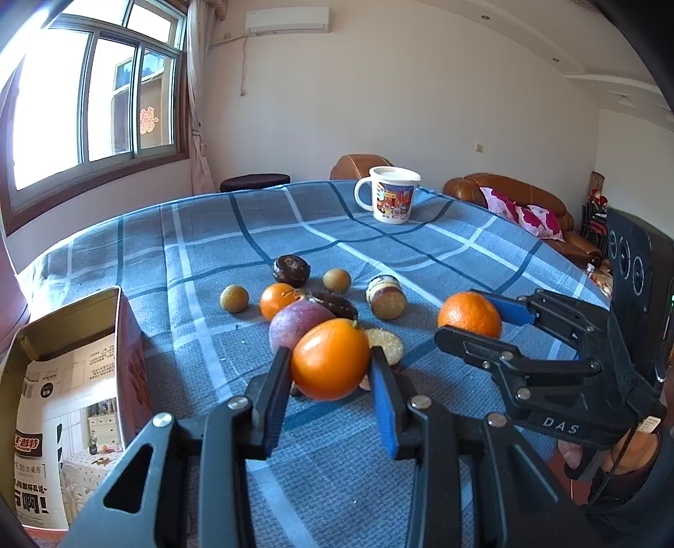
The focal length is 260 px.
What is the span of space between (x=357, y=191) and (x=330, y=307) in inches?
14.02

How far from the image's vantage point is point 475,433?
63 mm

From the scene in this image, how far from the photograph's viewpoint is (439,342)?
14.6cm

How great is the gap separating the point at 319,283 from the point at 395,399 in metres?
0.21

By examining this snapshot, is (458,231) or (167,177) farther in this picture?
(167,177)

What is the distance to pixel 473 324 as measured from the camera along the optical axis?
0.14 meters

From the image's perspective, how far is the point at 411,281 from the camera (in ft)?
0.91

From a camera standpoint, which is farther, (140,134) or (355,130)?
(355,130)

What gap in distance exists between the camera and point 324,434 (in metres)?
0.13

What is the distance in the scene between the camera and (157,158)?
1413 mm

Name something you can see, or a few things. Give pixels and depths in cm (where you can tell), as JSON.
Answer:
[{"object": "open tin box", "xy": [63, 379]}, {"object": "blue checked tablecloth", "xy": [211, 236], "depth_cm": 36.6}, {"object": "printed mug", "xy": [392, 194], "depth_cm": 43.8}, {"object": "smooth orange citrus fruit", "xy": [331, 358], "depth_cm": 10.1}]

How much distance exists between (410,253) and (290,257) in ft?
0.60

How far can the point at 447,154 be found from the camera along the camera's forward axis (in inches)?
88.52

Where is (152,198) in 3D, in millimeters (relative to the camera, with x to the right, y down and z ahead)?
(-1279, -652, 1460)

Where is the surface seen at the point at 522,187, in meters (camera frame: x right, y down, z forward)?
(2.149, -1.127, 2.113)

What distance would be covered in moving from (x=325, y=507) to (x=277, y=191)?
1.552 feet

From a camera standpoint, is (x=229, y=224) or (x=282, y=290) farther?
(x=229, y=224)

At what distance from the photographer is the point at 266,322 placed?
22.2 centimetres
